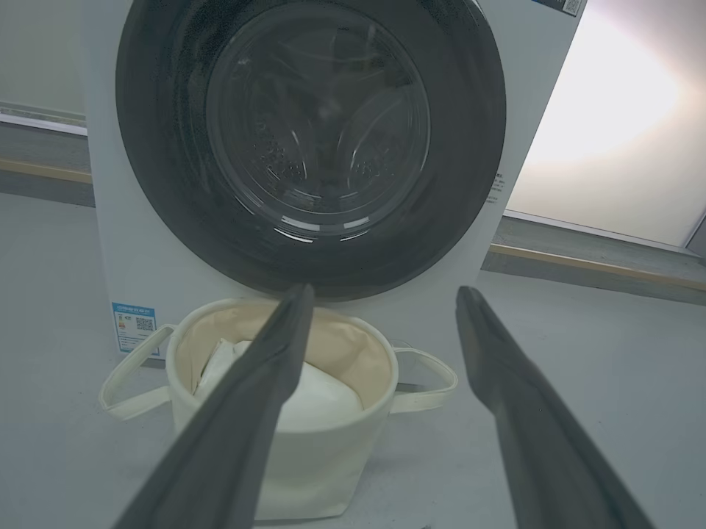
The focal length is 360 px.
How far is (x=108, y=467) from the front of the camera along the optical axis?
0.552 m

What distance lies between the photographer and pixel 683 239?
5.476 feet

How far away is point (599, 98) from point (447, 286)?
1.301 meters

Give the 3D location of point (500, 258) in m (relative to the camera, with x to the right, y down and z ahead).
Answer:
(0.574, -0.020, 1.368)

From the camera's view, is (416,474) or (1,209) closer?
(416,474)

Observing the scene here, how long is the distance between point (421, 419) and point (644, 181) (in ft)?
5.302

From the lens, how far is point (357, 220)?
0.582 metres

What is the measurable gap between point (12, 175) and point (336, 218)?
1.280 meters

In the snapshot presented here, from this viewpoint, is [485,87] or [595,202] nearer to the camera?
[485,87]

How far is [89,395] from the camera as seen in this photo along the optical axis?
2.138ft

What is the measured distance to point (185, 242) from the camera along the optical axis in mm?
536

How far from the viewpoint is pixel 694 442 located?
0.752 meters

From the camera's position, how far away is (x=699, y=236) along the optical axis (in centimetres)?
162.4

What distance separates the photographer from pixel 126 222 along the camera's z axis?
559mm

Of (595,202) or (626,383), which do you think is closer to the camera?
(626,383)

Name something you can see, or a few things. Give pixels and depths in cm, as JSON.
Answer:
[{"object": "door", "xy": [168, 183], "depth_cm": 49.3}]

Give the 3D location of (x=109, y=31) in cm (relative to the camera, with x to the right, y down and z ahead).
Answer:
(-28.0, -26.9, 42.5)

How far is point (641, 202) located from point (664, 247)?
0.304 meters
